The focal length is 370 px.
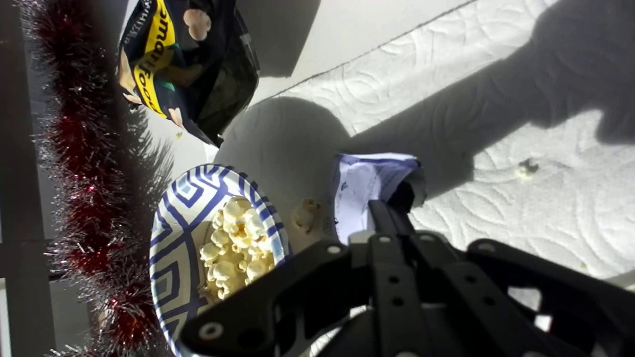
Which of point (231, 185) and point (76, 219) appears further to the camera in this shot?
point (76, 219)

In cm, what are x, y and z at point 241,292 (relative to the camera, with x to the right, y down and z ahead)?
(-2.1, 3.1, 10.0)

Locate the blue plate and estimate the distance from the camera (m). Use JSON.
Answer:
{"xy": [168, 218], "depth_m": 0.294}

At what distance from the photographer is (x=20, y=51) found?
585 mm

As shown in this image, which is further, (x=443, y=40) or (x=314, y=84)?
(x=314, y=84)

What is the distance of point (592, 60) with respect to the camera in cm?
16.1

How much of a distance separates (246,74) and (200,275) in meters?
0.17

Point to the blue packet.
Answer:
(355, 185)

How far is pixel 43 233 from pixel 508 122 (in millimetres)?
593

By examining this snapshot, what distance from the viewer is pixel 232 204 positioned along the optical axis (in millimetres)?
281

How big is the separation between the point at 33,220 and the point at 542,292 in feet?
2.02

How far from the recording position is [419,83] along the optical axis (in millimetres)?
211

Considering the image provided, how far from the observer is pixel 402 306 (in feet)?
0.29

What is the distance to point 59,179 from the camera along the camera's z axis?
39.3 cm

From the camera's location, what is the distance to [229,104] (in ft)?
0.84

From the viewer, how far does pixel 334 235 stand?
24.0cm

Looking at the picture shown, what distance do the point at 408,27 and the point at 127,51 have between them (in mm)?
222

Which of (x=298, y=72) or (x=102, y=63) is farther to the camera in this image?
(x=102, y=63)

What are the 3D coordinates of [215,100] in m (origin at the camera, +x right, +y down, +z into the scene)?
(-0.069, -0.052, 0.248)
